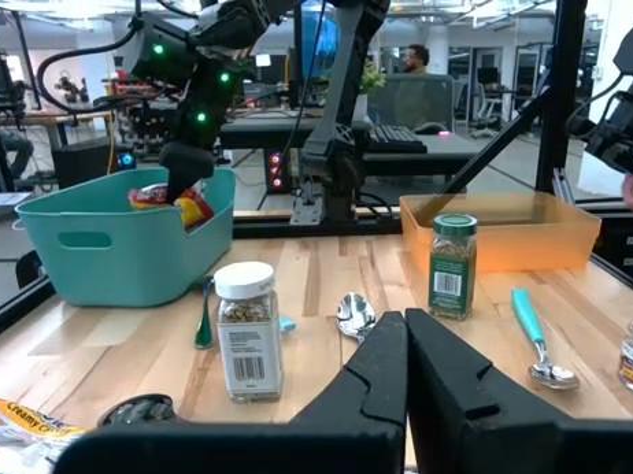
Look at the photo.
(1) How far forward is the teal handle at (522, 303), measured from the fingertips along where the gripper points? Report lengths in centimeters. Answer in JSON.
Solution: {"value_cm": 33.9}
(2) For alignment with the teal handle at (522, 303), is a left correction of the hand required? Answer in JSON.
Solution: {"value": false}
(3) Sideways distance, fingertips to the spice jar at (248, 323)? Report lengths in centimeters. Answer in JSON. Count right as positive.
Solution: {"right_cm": -9.5}
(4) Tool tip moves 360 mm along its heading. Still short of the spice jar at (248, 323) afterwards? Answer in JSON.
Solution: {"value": false}
